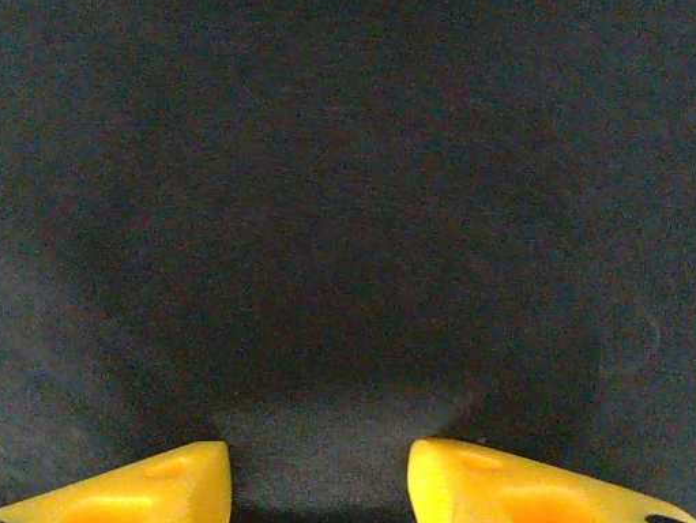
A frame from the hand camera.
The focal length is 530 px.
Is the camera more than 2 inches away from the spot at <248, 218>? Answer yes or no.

yes

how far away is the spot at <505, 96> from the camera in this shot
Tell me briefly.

Looking through the camera, the spot at <505, 96> is about 6.4 centimeters away.

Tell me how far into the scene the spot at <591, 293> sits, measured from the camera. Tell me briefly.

The range from the camera to the spot at <591, 293> is 7.7 centimeters.

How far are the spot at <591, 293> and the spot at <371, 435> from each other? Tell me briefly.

The Euclidean distance from the spot at <591, 293> to the spot at <371, 435> measures 4.1 centimeters.

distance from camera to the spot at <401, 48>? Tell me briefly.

The spot at <401, 48> lies at roughly 6.1 centimeters from the camera.

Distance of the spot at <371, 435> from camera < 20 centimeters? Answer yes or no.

yes

